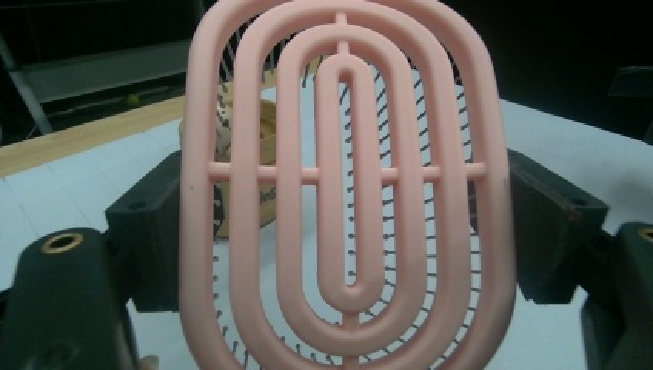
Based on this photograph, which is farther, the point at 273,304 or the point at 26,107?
the point at 26,107

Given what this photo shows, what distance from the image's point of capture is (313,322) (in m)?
0.07

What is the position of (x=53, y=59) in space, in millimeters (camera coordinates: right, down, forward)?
(-1098, -506, 1329)

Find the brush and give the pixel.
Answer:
(347, 191)

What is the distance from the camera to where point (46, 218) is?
25.7 cm

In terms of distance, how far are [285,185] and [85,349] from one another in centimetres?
4.4

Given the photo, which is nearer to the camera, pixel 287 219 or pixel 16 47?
pixel 287 219

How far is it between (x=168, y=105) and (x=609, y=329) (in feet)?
1.56

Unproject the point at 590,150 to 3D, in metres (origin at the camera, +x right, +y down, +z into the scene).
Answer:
(0.308, -0.042, 0.388)

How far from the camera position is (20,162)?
32.0 centimetres

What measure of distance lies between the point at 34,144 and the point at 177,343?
1.026 ft

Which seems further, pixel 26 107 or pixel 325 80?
pixel 26 107

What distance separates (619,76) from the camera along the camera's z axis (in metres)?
0.29

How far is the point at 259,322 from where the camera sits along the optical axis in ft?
0.24

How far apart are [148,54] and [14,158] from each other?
4.827 feet

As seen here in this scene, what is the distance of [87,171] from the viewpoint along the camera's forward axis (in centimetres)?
30.3

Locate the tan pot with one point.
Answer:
(267, 145)

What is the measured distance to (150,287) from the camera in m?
0.07

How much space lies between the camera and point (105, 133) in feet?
1.24
